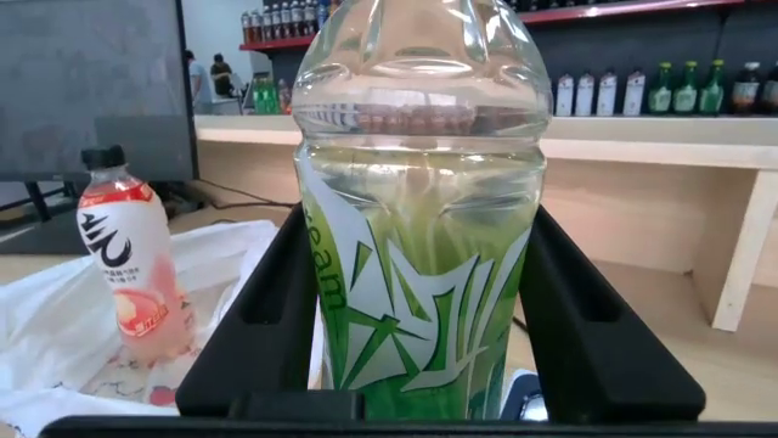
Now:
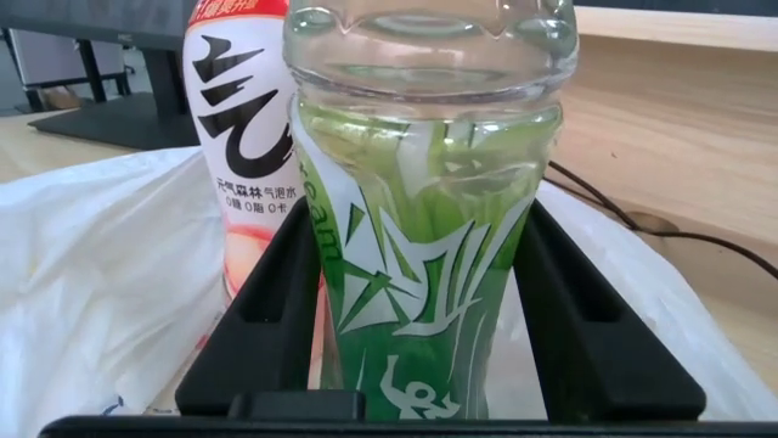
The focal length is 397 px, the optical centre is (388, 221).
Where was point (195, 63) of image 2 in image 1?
[82, 223]
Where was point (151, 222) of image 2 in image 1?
[80, 298]
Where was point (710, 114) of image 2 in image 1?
hidden
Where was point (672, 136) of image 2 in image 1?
hidden
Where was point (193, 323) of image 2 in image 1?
[108, 348]
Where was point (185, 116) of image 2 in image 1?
hidden
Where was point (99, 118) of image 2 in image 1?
[44, 236]
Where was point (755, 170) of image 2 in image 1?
hidden
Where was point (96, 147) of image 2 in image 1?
[44, 258]
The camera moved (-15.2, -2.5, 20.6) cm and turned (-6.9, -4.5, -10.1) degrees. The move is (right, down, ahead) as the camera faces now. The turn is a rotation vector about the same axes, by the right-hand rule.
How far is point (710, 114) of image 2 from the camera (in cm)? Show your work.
Match in image 1: hidden, so can't triangulate
Estimated depth ~ 33.1 cm
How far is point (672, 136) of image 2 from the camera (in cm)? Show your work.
Match in image 1: hidden, so can't triangulate
Estimated depth ~ 35.2 cm
